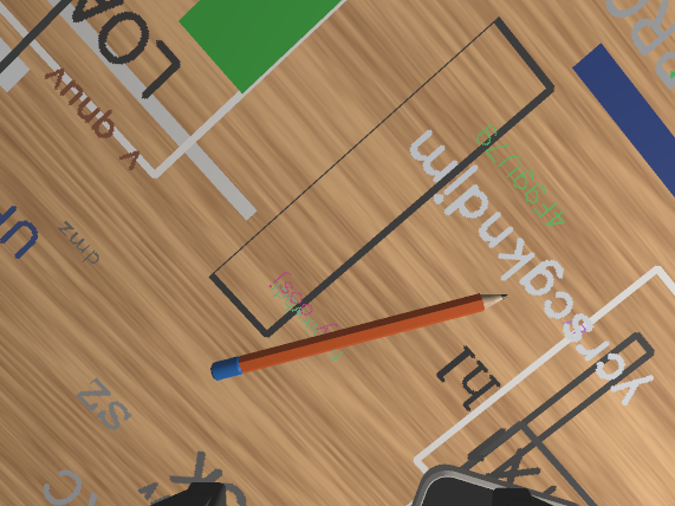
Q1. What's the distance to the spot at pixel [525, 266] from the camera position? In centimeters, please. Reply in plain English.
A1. About 21.7cm from the camera.

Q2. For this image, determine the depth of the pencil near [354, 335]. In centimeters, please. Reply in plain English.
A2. Roughly 21.5cm.

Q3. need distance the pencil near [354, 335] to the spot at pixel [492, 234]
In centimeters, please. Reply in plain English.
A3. It's about 6.9cm.

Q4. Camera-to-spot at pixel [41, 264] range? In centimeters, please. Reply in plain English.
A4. 22.3cm from the camera.

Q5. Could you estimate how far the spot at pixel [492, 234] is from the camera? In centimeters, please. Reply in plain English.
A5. Maybe 21.5cm.

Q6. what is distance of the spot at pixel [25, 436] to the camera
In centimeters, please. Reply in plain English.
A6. It's 23.4cm away.

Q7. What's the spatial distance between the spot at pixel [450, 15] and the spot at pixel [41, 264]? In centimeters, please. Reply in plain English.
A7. Somewhere around 19.1cm.

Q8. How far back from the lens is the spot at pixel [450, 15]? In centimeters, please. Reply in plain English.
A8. It's about 20.4cm away.

